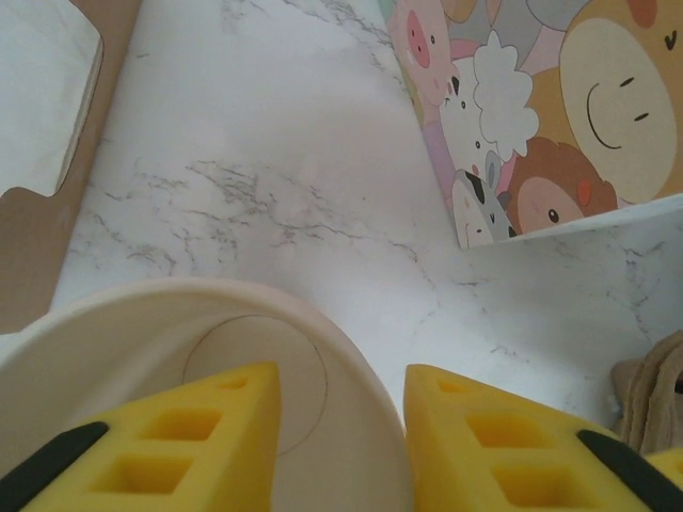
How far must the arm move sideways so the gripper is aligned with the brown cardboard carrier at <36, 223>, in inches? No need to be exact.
left 5 in
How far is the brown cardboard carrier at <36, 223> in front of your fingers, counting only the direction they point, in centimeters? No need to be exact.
roughly 9 cm
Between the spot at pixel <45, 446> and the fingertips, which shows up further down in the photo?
the spot at pixel <45, 446>
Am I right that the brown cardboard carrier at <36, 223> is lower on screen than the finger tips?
no
